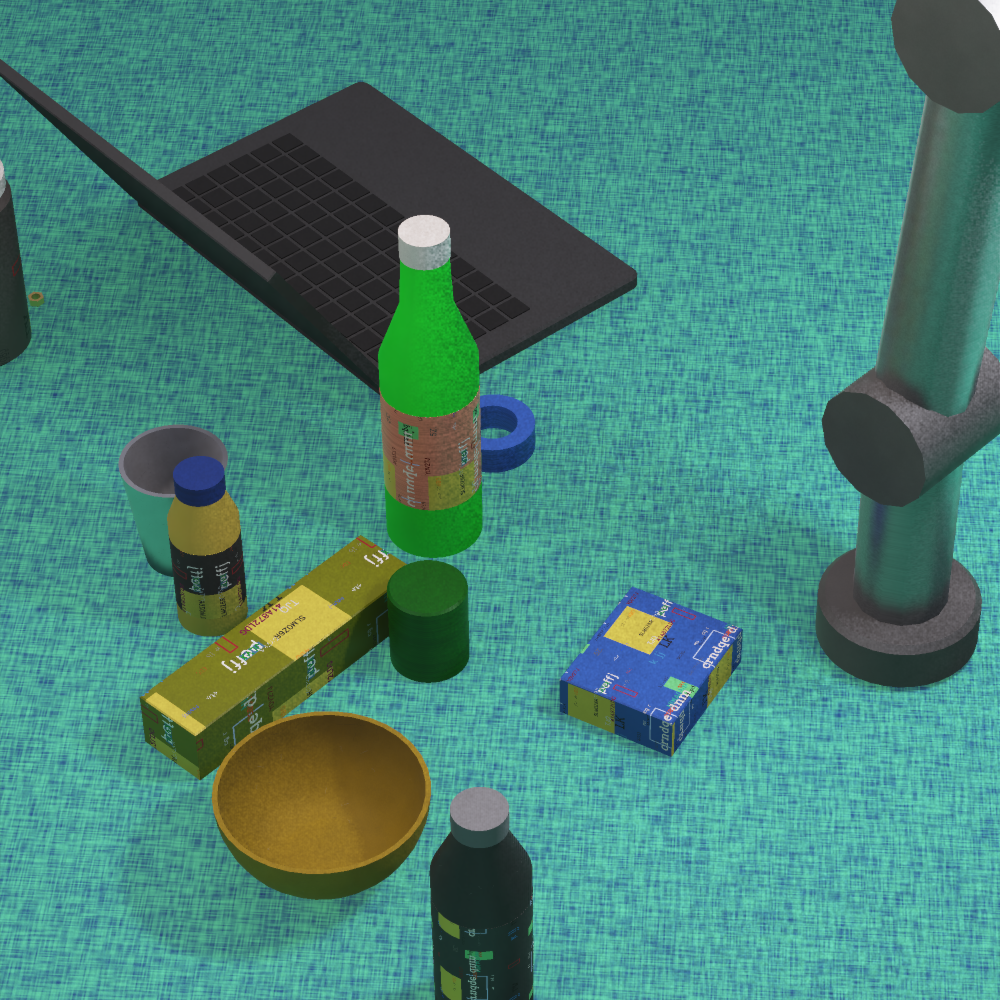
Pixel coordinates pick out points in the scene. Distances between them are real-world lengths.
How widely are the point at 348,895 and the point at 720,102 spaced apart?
2.639ft

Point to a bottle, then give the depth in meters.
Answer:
(482, 904), 1.630 meters

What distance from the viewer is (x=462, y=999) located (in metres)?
1.684

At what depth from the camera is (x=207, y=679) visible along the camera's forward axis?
1850 millimetres

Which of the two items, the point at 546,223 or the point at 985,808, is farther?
the point at 546,223

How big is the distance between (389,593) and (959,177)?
0.436m

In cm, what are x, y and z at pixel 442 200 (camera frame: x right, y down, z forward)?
(-4.0, -20.8, 222.7)

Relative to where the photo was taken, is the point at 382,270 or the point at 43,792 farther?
the point at 382,270

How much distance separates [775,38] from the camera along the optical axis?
238.8 centimetres

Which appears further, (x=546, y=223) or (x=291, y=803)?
(x=546, y=223)

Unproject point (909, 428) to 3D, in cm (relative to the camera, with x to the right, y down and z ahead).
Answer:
(22.4, -3.9, 175.5)

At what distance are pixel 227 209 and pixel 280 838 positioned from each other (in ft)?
1.888

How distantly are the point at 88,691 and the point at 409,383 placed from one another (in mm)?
263

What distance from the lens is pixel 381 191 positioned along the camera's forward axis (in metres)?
2.236

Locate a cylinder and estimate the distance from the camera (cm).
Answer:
(428, 621), 186.3 cm

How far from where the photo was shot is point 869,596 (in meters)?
1.878

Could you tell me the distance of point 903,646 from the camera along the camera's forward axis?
6.130 ft

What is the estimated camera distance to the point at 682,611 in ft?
6.235

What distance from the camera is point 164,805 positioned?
6.006 ft
